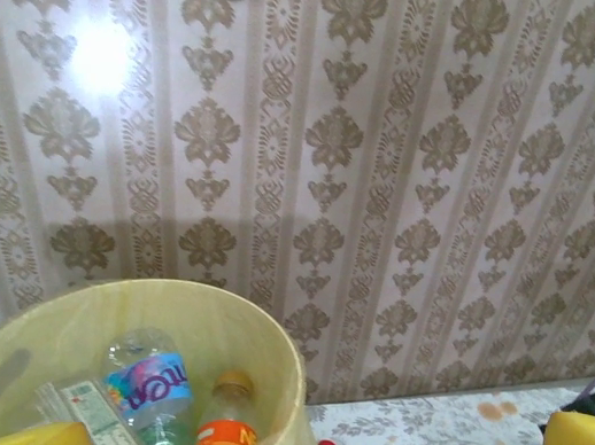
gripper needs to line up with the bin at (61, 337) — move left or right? left
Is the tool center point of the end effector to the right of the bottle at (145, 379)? yes
